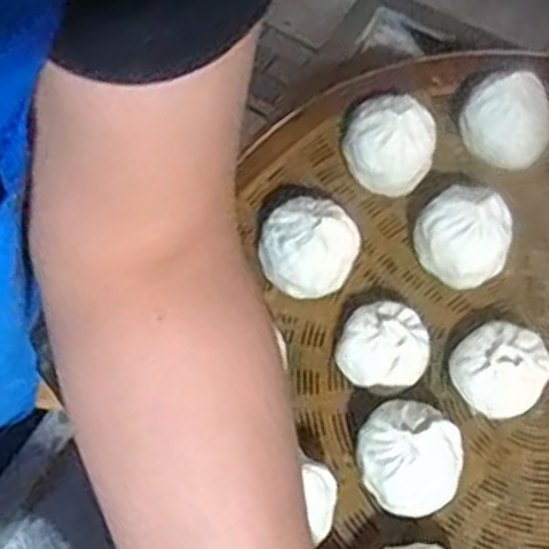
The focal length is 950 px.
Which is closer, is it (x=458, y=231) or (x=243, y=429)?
(x=243, y=429)

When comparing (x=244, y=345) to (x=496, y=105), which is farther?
(x=496, y=105)

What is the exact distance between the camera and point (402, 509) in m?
0.555

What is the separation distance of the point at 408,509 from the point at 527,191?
25.2 centimetres

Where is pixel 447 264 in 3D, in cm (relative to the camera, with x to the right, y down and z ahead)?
(11.2, -0.7, 61.5)

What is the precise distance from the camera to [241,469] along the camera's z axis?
33.8 cm

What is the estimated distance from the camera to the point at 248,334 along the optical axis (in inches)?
13.80

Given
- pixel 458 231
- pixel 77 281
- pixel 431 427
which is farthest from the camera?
pixel 458 231

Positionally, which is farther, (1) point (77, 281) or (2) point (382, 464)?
(2) point (382, 464)

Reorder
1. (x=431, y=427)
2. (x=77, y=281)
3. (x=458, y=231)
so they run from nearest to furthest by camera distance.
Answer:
(x=77, y=281) < (x=431, y=427) < (x=458, y=231)

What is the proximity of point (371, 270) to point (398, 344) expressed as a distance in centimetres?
8.3

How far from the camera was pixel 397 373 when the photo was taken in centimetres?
58.8

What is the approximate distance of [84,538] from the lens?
62.6 cm

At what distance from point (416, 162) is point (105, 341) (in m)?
0.357

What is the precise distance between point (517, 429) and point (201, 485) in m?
0.321

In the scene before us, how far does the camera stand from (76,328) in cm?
34.3

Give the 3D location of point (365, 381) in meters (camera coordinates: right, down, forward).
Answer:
(0.057, 0.067, 0.595)

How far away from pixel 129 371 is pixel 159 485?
0.041 metres

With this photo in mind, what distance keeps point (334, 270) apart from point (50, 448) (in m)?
0.224

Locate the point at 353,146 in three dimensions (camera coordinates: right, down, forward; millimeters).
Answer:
(55, -88, 660)

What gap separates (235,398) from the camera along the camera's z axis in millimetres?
342

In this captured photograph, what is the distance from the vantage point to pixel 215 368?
0.342 meters

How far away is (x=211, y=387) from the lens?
34.0cm
